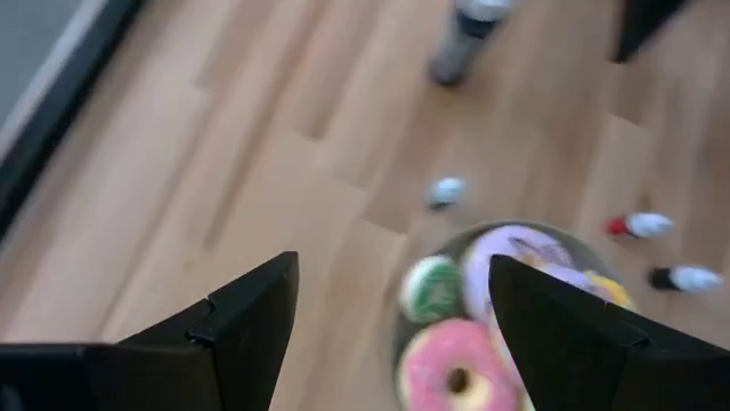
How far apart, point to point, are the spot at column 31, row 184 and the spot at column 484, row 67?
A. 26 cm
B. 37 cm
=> B
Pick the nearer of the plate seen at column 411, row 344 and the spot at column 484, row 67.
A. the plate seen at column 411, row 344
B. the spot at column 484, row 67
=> A
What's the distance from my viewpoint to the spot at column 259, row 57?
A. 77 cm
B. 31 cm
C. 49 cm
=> B
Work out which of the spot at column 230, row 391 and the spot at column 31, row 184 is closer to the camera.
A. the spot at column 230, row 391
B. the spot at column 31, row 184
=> A
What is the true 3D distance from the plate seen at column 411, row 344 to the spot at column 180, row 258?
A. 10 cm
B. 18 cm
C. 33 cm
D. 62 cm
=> B
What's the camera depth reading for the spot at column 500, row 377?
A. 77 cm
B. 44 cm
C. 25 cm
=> C
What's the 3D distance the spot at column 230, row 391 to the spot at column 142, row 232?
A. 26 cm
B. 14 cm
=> A
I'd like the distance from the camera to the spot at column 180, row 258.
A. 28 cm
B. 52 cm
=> A
